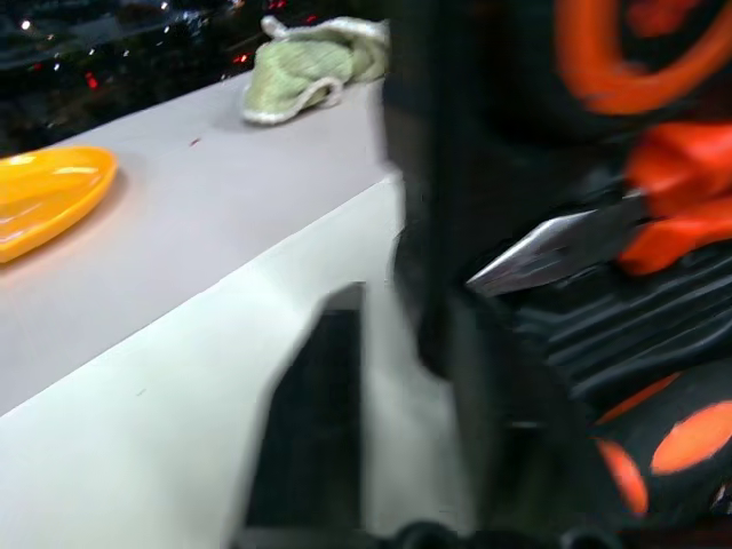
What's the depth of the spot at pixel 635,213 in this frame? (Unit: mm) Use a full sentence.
The depth of the spot at pixel 635,213 is 95 millimeters.

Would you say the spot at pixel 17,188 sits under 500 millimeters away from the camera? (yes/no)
yes

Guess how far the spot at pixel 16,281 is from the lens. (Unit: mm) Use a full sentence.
The camera sees the spot at pixel 16,281 at a depth of 265 millimeters.

